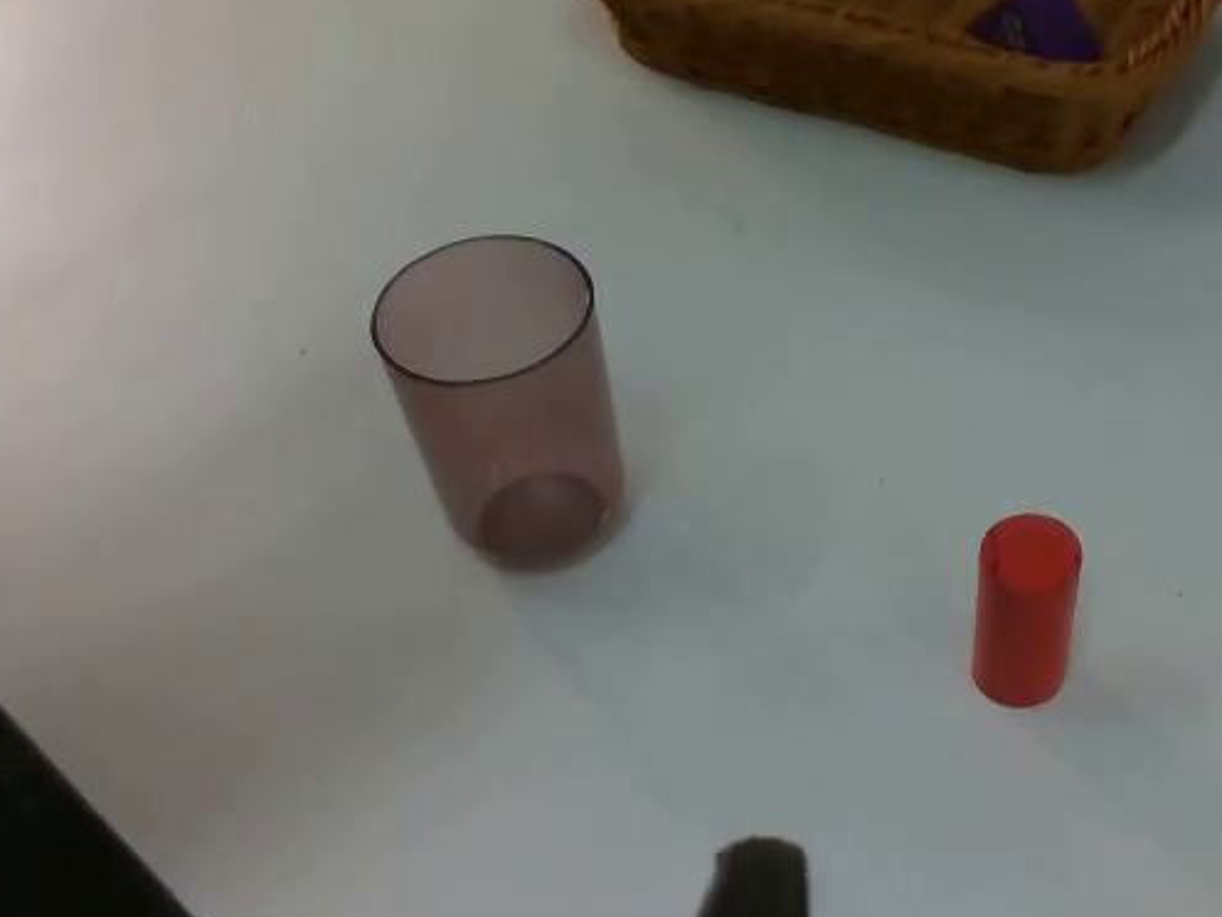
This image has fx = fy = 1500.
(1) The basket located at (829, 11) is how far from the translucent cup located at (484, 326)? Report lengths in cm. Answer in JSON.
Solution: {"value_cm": 21.7}
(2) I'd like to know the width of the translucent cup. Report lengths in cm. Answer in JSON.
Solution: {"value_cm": 6.3}
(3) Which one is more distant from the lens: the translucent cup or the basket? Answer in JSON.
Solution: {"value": "basket"}
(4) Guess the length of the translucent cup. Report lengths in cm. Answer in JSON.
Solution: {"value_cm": 11.0}
